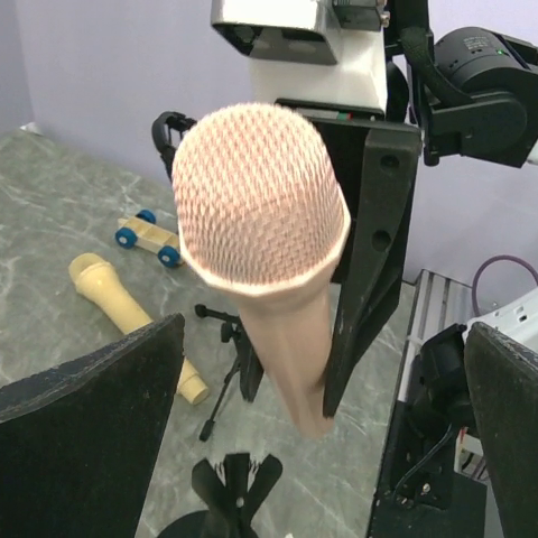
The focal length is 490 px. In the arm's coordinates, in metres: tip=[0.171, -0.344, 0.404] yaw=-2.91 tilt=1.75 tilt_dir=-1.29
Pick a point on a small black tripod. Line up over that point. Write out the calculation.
Small black tripod: pixel (247, 367)
Going straight down, the gripper lands at: (323, 328)
Gap right in the picture ≈ -0.019 m
Gap up in the picture ≈ 0.033 m (measured in the arm's xy plane; from this camera angle, the point appears below the landing spot)
Picture right, in the arm's axes = (cos(yaw), sin(yaw)) = (cos(-2.91), sin(-2.91)) = (-0.973, -0.230)
Picture up, in the arm's axes = (-sin(yaw), cos(yaw)) = (0.230, -0.973)
Move = gap right × picture right + gap up × picture up = -0.019 × (-0.973, -0.230) + 0.033 × (0.230, -0.973) = (0.026, -0.028) m
Target = tip + move = (0.171, -0.344) + (0.026, -0.028) = (0.197, -0.372) m
Distance to move = √(0.026² + (-0.028)²) = 0.038 m
Lined up already (within 0.02 m)? 0.038 ≥ 0.02, so no
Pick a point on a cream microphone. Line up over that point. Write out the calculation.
Cream microphone: pixel (259, 196)
Going straight down, the gripper lands at: (323, 328)
Gap right in the picture ≈ -0.027 m
Gap up in the picture ≈ -0.004 m
Picture right, in the arm's axes = (cos(yaw), sin(yaw)) = (cos(-2.91), sin(-2.91)) = (-0.973, -0.230)
Picture up, in the arm's axes = (-sin(yaw), cos(yaw)) = (0.230, -0.973)
Move = gap right × picture right + gap up × picture up = -0.027 × (-0.973, -0.230) + (-0.004) × (0.230, -0.973) = (0.025, 0.010) m
Target = tip + move = (0.171, -0.344) + (0.025, 0.010) = (0.196, -0.334) m
Distance to move = √(0.025² + 0.010²) = 0.027 m
Lined up already (within 0.02 m)? 0.027 ≥ 0.02, so no
